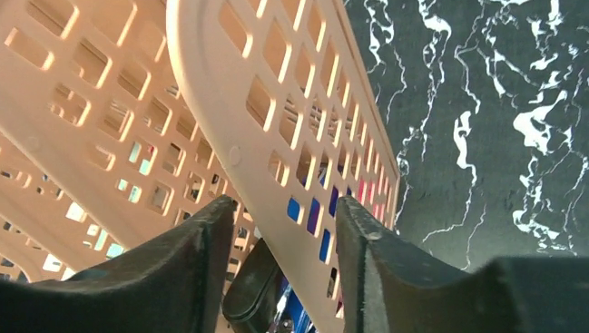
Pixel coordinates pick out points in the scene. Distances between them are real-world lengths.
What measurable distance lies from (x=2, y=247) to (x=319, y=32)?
261mm

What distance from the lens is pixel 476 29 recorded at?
361 millimetres

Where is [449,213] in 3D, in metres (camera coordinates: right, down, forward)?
(0.122, 0.037, 0.306)

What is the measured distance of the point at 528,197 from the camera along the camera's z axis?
290mm

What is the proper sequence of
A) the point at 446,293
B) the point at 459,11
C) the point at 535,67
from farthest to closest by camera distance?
the point at 459,11
the point at 535,67
the point at 446,293

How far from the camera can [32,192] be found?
21.3 centimetres

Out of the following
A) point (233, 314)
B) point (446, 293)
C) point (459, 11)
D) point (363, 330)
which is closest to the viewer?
point (446, 293)

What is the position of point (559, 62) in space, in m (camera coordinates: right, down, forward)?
(0.222, -0.087, 0.320)

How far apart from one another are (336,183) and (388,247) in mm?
91

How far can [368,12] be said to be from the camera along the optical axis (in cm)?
41.7

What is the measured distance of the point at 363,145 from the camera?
0.221 metres

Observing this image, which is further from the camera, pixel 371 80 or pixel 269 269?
pixel 371 80

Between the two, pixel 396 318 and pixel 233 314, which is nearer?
pixel 396 318

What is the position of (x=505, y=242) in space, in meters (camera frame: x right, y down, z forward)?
(0.155, 0.056, 0.284)

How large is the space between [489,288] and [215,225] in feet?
0.286

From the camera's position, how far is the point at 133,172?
0.178 metres

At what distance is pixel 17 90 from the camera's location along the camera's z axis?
0.127 m

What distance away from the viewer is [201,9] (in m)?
0.086

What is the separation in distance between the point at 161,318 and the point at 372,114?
0.609ft

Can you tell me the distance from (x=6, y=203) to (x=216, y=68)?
0.564ft

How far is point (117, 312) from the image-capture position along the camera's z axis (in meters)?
0.050

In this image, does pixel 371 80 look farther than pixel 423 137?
Yes

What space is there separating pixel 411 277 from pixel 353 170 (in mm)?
143
